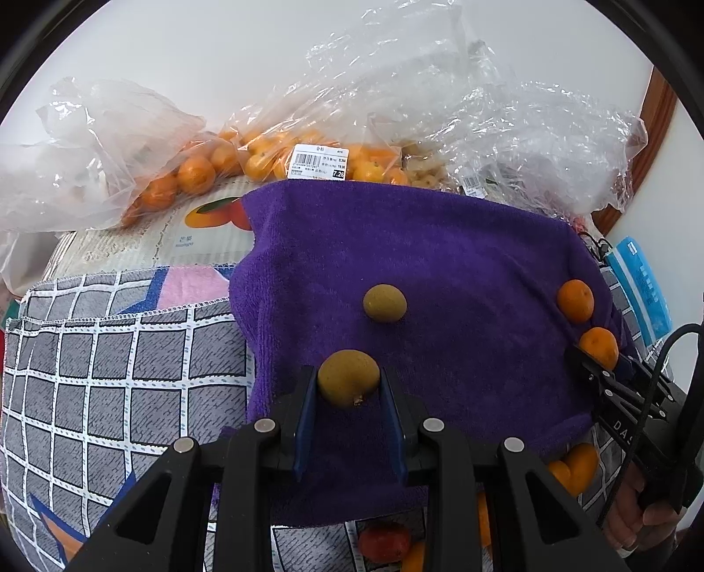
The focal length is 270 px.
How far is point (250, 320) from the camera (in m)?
0.125
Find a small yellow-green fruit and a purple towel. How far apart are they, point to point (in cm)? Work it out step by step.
Small yellow-green fruit: pixel (348, 376), depth ≈ 10.4 cm
Purple towel: pixel (482, 336), depth ≈ 17.1 cm
Gap across the image ≈ 9.4 cm
Depth gap = 17.1 - 10.4 = 6.7 cm
Distance = √(gap across the image² + depth gap²) = √(9.4² + 6.7²) = 11.5 cm
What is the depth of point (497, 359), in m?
0.163
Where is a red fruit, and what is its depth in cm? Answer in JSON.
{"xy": [238, 217], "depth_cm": 20.9}
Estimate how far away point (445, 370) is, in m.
0.154
